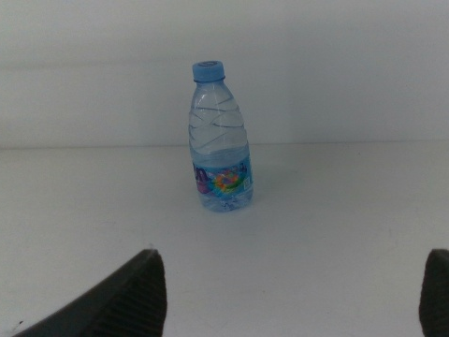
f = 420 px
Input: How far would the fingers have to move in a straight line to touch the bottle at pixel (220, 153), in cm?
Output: 34.1 cm
